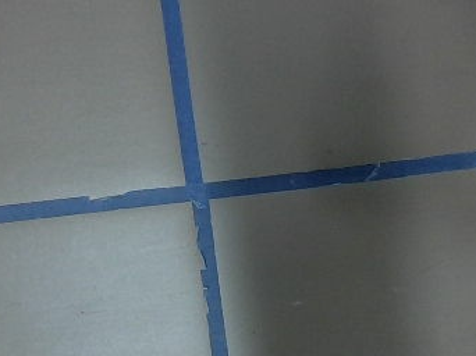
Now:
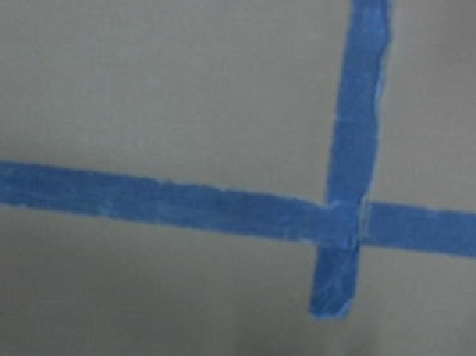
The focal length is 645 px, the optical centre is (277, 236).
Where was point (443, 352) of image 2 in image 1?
out of view
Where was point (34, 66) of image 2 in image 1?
out of view
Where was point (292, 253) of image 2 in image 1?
out of view
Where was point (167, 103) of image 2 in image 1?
out of view
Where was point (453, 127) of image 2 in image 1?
out of view
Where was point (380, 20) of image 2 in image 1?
out of view
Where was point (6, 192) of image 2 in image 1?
out of view
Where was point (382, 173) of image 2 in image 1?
out of view
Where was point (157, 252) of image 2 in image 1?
out of view
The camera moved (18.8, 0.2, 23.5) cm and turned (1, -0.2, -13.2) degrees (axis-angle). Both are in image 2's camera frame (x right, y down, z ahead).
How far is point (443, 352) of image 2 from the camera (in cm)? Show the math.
Same point in image 1: out of view, so can't triangulate
Depth by eye ~ 14.9 cm
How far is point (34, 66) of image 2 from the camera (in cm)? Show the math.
Same point in image 1: out of view, so can't triangulate
Depth by eye ~ 13.9 cm
